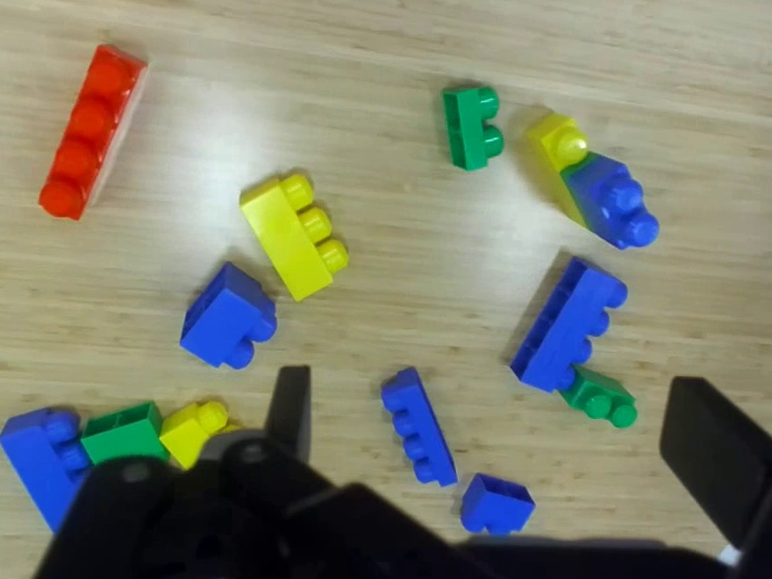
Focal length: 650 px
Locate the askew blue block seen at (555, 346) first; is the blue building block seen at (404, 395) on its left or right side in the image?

left

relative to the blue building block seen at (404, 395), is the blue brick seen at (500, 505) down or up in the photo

down

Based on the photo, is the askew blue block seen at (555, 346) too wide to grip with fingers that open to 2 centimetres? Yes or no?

Yes.

